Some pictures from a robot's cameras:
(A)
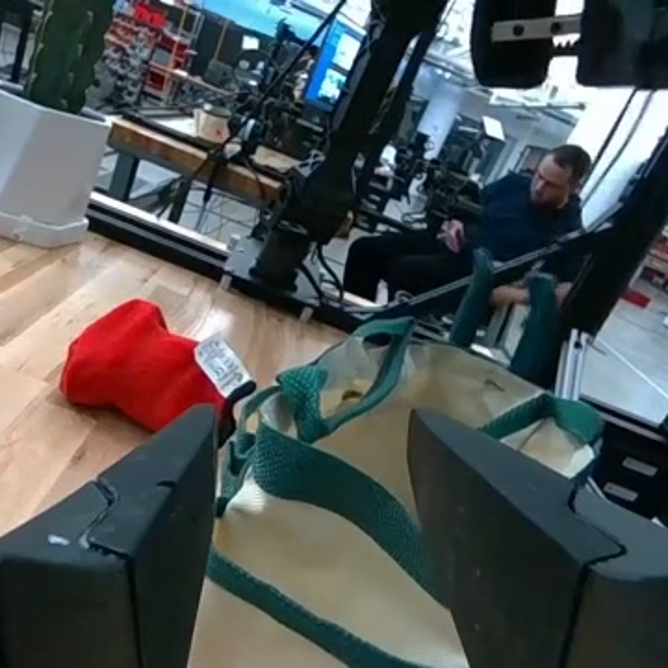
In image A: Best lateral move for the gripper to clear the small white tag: right.
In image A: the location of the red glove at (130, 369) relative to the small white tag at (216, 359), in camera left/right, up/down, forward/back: 57 mm to the left, 8 mm down and 6 mm forward
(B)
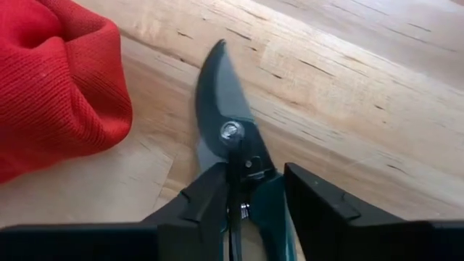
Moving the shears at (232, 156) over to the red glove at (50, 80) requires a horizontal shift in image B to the left.
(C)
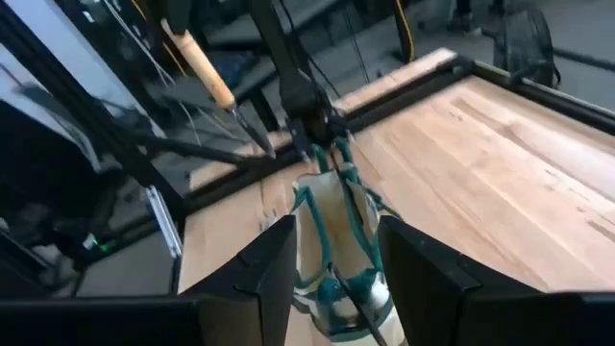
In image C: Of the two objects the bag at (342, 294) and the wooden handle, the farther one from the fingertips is the wooden handle.
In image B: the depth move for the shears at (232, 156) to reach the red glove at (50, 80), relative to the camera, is closer
